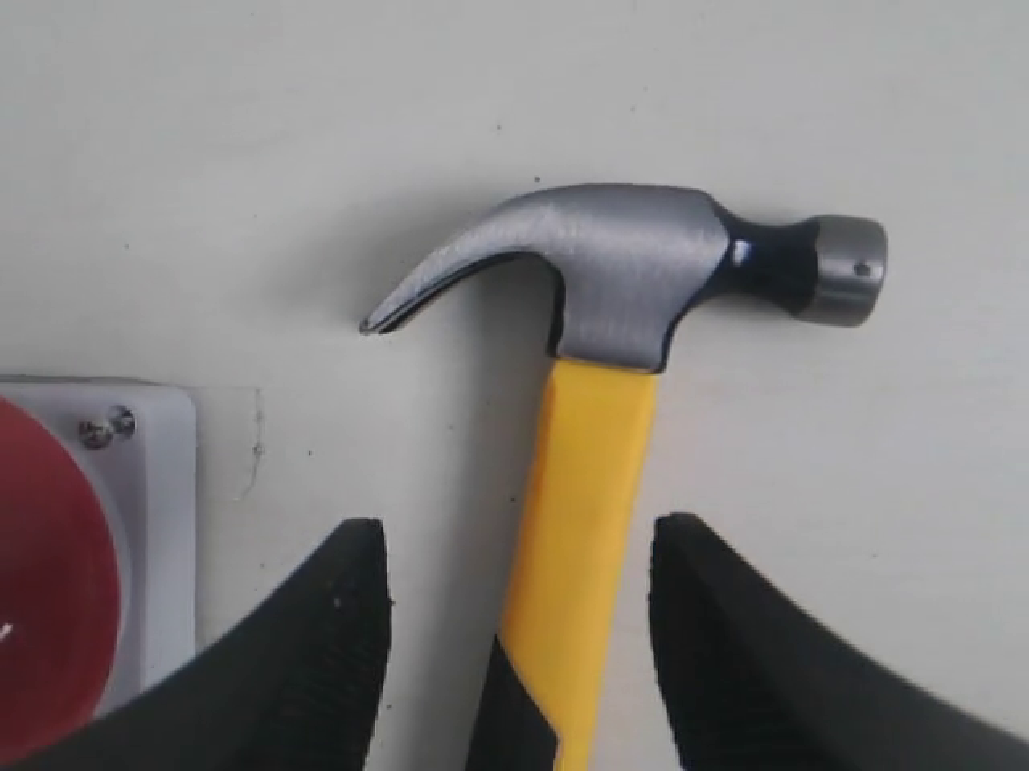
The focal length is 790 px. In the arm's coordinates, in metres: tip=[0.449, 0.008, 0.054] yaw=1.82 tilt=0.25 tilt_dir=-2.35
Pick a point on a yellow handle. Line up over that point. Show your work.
Yellow handle: at (587, 484)
Where the gripper would land: (547, 470)
Error right in the image ~ 0.009 m
Error up in the image ~ -0.002 m
Image right, in the arm's axes = (cos(yaw), sin(yaw)) = (cos(1.82), sin(1.82)) = (-0.247, 0.969)
Image up, in the arm's axes = (-sin(yaw), cos(yaw)) = (-0.969, -0.247)
Move = error right * image right + error up * image up = 0.009 * (-0.247, 0.969) + (-0.002) * (-0.969, -0.247) = (0.000, 0.009) m
New position = tip + move = (0.449, 0.008) + (0.000, 0.009) = (0.449, 0.017) m
Distance to move = sqrt(0.000**2 + 0.009**2) = 0.009 m
Lined up to begin with (within 0.02 m)? 0.009 < 0.02, so yes
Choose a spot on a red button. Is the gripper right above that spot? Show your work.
Red button: at (49, 548)
Where the gripper would land: (547, 470)
Error right in the image ~ -0.102 m
Error up in the image ~ -0.015 m
Image right, in the arm's axes = (cos(yaw), sin(yaw)) = (cos(1.82), sin(1.82)) = (-0.247, 0.969)
Image up, in the arm's axes = (-sin(yaw), cos(yaw)) = (-0.969, -0.247)
Move = error right * image right + error up * image up = -0.102 * (-0.247, 0.969) + (-0.015) * (-0.969, -0.247) = (0.040, -0.095) m
New position = tip + move = (0.449, 0.008) + (0.040, -0.095) = (0.489, -0.087) m
Distance to move = sqrt(0.040**2 + (-0.095)**2) = 0.103 m
Lined up (within 0.02 m)? 0.103 >= 0.02, so no
